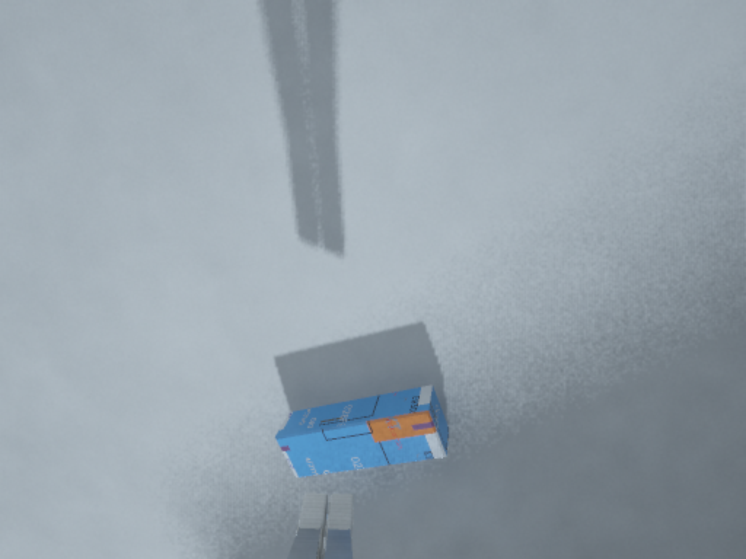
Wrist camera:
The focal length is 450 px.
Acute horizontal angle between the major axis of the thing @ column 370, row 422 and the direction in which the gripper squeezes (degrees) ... 23°
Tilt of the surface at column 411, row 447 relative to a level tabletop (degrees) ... 0°
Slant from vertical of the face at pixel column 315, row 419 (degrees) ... 0°
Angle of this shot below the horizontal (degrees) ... 65°
